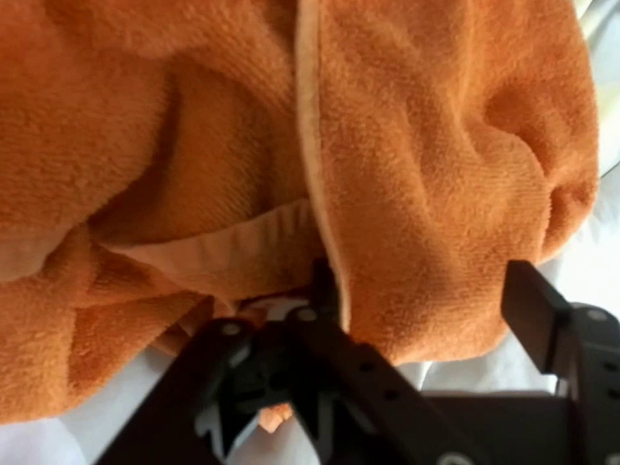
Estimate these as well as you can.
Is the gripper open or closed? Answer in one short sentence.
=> The gripper looks open, with its dark fingers spread apart.
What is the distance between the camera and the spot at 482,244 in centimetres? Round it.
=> about 18 cm
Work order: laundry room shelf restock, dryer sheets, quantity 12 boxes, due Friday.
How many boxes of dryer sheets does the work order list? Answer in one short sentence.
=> The work order lists 12 boxes of dryer sheets.
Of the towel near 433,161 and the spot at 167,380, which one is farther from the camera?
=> the towel near 433,161
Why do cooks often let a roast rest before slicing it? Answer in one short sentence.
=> Resting helps the meat keep more of its juices when it is cut.
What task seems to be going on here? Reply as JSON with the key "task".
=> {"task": "handling a piece of cloth, perhaps to pick it up or fold it"}
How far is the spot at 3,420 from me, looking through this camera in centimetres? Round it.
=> about 14 cm
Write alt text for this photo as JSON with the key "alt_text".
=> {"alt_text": "Close-up of a black gripper over a crumpled orange towel on a white surface"}
